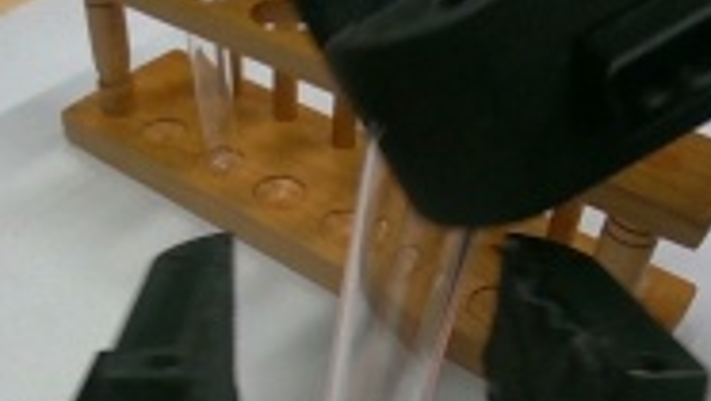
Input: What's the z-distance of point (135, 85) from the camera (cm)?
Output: 35.0
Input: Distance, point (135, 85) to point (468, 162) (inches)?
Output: 11.6
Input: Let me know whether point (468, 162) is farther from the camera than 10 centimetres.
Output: No
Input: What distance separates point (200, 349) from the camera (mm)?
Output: 80
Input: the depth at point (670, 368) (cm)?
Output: 7.4
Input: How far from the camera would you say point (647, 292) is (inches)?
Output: 10.8
